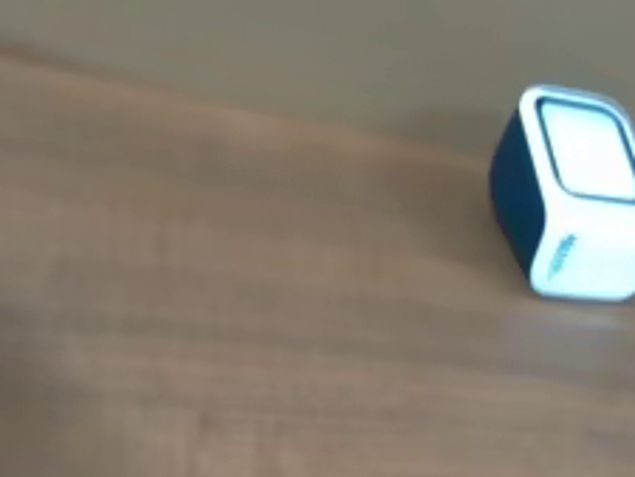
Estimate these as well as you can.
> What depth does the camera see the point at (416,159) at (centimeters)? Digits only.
66.2
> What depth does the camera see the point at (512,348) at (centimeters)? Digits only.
52.6
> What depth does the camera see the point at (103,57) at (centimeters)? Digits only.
63.0
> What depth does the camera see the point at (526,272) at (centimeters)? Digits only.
57.6
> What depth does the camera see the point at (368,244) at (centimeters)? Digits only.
56.7
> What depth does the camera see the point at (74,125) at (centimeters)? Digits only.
58.0
